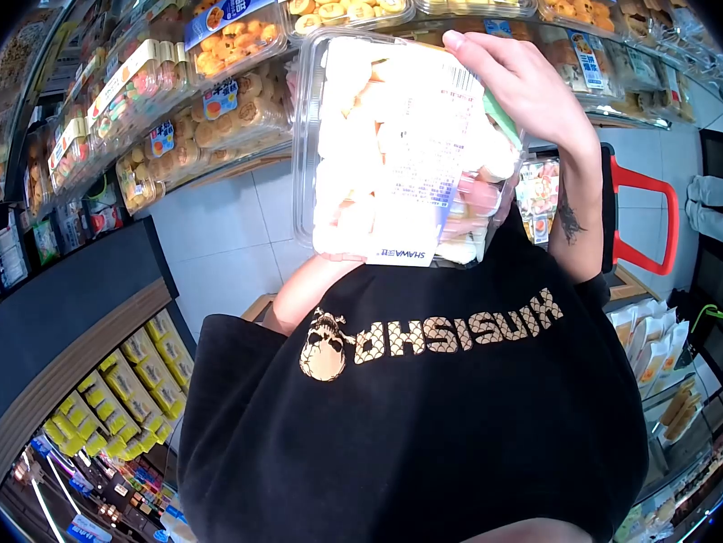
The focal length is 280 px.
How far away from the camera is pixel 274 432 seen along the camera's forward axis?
0.165 meters

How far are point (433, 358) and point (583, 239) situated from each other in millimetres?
191

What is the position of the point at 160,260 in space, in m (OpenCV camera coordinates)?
(-1.396, -0.084, 1.558)

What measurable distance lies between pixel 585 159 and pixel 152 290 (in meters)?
2.085

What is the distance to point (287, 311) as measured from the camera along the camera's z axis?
32.3 centimetres

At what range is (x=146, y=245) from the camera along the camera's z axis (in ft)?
4.689

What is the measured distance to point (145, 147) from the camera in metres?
0.575

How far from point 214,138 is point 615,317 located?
1.308m

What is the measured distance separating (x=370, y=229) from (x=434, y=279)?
0.084 meters

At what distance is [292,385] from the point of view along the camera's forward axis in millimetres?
198

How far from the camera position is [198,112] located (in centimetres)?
50.8

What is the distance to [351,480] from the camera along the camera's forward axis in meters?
0.134

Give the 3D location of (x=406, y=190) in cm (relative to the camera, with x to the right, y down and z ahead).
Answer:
(3.5, -6.3, 20.7)

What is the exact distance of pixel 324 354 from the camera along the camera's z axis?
21.5 cm

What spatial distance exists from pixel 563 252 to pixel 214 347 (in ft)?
1.239

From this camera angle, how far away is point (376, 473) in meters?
0.137

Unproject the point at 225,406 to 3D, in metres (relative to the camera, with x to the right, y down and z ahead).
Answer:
(-0.118, 0.116, 0.199)

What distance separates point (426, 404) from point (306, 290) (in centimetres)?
19.5
